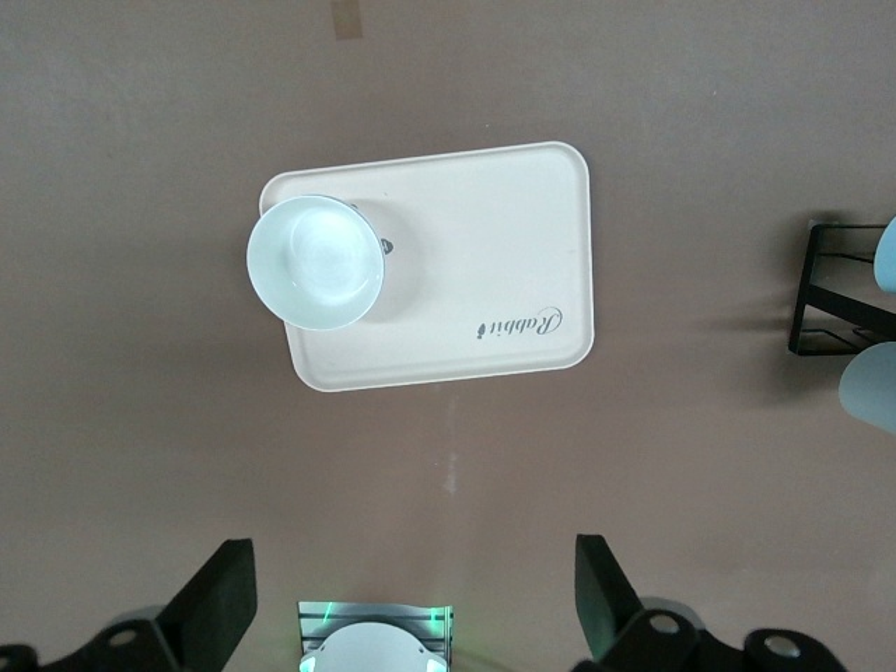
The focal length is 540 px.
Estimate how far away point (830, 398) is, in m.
0.576
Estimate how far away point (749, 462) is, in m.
0.602
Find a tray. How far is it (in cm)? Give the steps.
Pixel: (486, 227)
Edges: (420, 156), (445, 379)
Size in the image = sqrt((445 - 420)^2 + (379 - 156)^2) = 224 px
True size: about 22.2 cm
Depth = focal length * true size / size in the image = 540 * 22.2 / 224 = 53.5 cm
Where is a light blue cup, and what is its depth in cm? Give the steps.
Pixel: (315, 262)
Edges: (247, 262), (384, 262)
Size in the image = 384 - 247 = 137 px
True size: about 12.0 cm
Depth = focal length * true size / size in the image = 540 * 12.0 / 137 = 47.3 cm
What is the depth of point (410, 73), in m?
0.476
